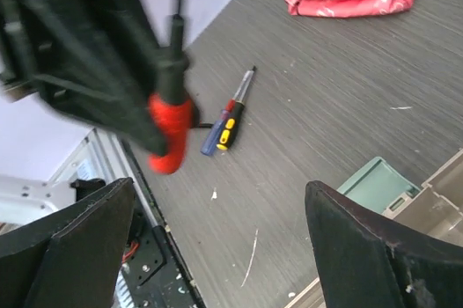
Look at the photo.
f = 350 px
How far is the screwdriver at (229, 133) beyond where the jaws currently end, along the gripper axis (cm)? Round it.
28cm
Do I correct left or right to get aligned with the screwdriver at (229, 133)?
right
